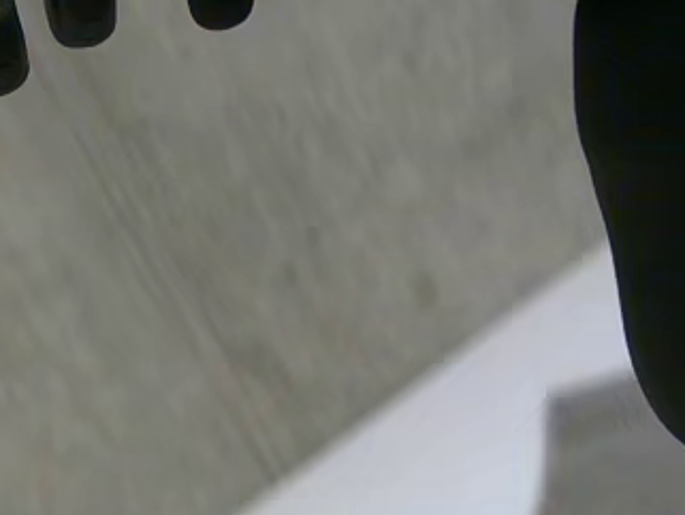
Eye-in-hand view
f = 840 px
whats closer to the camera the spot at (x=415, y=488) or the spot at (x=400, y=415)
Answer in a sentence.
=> The nearer to the camera, of the spot at (x=415, y=488) and the spot at (x=400, y=415), is the spot at (x=415, y=488).
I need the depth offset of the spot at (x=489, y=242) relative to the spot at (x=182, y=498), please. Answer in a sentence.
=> The spot at (x=489, y=242) is more remote from the camera than the spot at (x=182, y=498) by 16.6 centimetres.
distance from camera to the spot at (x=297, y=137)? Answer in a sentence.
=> The depth of the spot at (x=297, y=137) is 74.8 centimetres.
